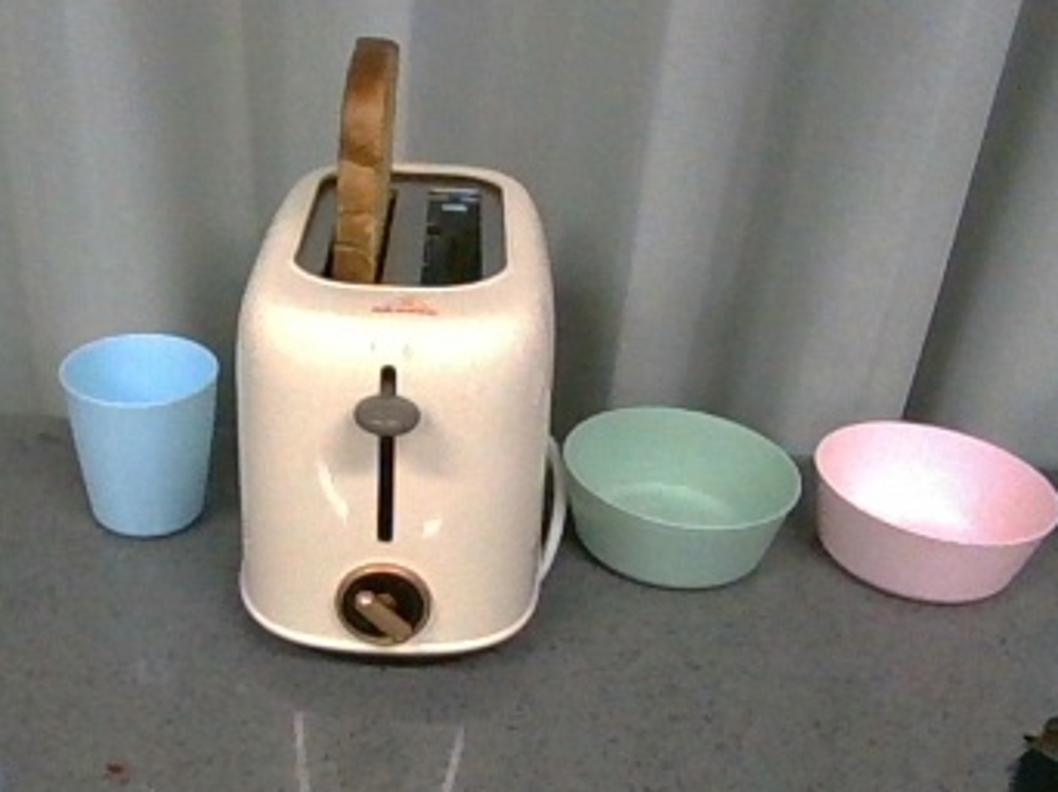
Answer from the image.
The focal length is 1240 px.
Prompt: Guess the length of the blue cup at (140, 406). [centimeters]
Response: 10.9 cm

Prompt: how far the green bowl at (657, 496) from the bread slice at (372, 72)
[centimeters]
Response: 29.6 cm

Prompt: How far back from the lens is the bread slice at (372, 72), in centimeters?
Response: 51.6 cm

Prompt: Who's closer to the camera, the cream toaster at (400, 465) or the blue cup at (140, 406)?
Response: the cream toaster

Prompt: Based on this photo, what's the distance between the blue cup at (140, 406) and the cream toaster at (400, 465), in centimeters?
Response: 16.4 cm

